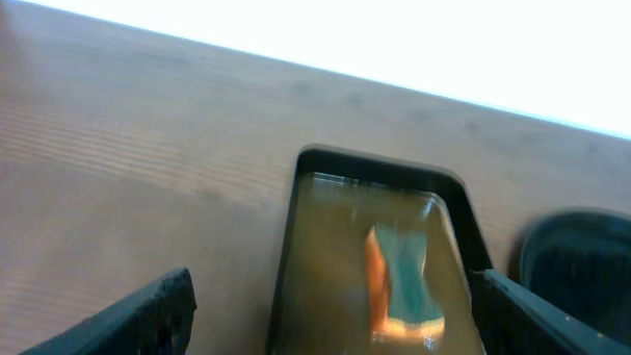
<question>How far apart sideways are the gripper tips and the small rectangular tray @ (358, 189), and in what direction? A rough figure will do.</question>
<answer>Right: 3 cm.</answer>
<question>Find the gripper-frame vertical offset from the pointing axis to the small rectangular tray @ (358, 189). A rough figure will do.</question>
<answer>Down: 12 cm.</answer>
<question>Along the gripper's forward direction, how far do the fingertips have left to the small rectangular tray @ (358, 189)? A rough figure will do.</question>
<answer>26 cm.</answer>
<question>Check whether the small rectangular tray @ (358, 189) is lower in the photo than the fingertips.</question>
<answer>No.</answer>
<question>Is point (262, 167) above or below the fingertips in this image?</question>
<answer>Above.</answer>
